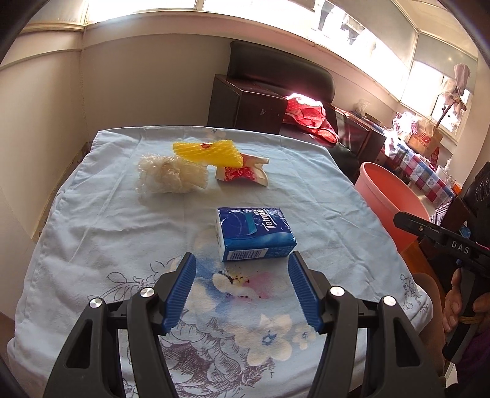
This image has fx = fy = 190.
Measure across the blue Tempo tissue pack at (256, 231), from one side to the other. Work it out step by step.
Physical size ≈ 5.4 cm
Edge pixels: (255, 207), (259, 258)
Apparent size = √((259 − 255)² + (258 − 207)²) = 51 px
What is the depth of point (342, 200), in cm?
30.6
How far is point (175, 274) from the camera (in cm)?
8.7
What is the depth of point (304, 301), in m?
0.08
